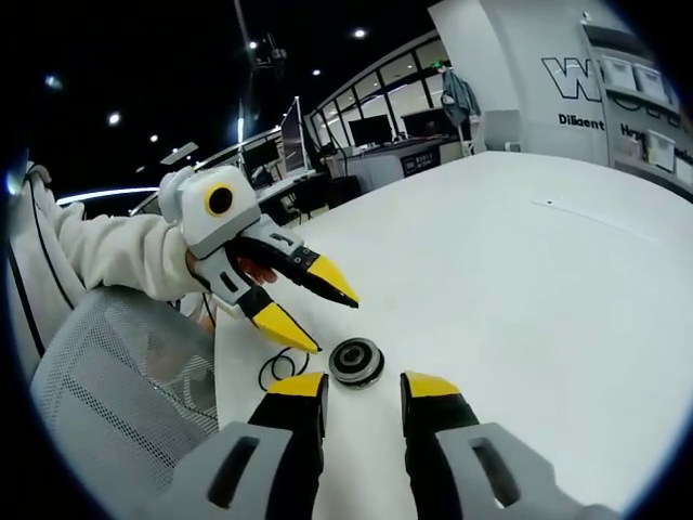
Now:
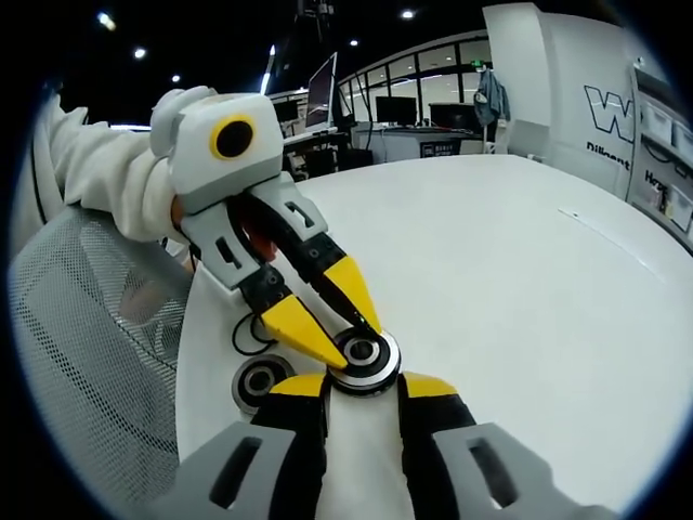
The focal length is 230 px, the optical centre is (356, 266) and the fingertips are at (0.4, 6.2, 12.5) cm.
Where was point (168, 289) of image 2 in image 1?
[192, 347]
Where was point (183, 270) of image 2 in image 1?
[201, 328]
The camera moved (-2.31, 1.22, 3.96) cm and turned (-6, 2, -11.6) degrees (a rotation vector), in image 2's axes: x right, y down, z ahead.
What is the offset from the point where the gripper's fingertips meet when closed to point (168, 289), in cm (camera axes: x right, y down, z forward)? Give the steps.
Match in image 1: (192, 347)
Lens distortion: too large to triangulate
Depth by eye ≈ 20.9 cm
Right of the camera ≈ -22.8 cm
Down from the camera ≈ 2.8 cm
From the fingertips = (right, down, depth) - fingertips = (-22.8, 2.8, 20.9) - (0.4, 6.2, 12.5) = (-23.2, -3.4, 8.4) cm
If I closed now, would that point be between the fingertips? no
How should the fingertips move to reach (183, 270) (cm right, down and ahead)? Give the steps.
Match in image 1: (201, 328)
Lens distortion: too large to triangulate
Depth by eye ≈ 24.2 cm
Right of the camera ≈ -22.9 cm
Down from the camera ≈ 0.5 cm
From the fingertips = (right, down, depth) - fingertips = (-22.9, 0.5, 24.2) - (0.4, 6.2, 12.5) = (-23.3, -5.7, 11.7) cm
If I closed now, would that point be between the fingertips? no
